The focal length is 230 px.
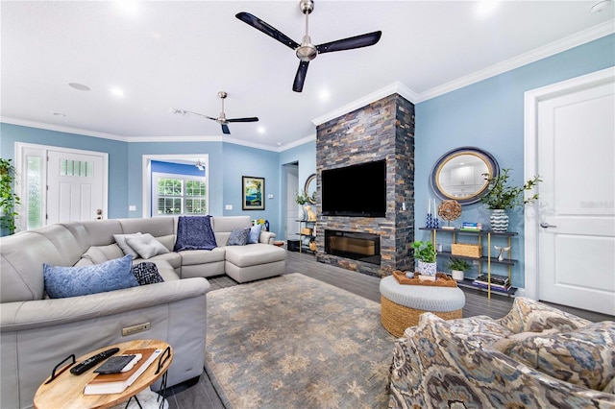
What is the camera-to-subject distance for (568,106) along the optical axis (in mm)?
2561

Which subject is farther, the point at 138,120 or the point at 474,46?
the point at 138,120

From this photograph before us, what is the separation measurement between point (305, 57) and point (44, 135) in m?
5.89

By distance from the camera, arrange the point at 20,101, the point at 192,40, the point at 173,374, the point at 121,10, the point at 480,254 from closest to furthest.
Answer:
the point at 173,374 → the point at 121,10 → the point at 192,40 → the point at 480,254 → the point at 20,101

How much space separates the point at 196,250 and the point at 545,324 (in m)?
3.98

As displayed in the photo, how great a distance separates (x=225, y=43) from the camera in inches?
96.4

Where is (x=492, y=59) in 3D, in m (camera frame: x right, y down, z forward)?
(2.24, -1.76, 2.78)

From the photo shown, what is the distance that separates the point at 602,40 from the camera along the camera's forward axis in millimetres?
2322

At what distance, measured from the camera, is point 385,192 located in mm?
3607

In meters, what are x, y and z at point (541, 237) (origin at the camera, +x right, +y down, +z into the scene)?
(2.75, 0.39, 2.70)

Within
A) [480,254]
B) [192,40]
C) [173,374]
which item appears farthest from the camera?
[480,254]

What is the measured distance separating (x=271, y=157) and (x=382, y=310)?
5.46m

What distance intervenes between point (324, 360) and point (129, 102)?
471 cm

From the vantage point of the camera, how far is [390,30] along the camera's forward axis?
2.28 m

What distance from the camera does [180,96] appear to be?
3668mm

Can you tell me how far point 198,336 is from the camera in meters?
1.47

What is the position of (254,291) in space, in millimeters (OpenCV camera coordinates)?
(-709, 1156, 3051)

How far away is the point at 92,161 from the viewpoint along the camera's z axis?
5.10 m

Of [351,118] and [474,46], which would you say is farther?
[351,118]

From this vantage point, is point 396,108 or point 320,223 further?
point 320,223

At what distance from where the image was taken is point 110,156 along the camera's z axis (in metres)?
5.35

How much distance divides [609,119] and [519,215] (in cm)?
121

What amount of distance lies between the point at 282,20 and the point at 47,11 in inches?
81.2
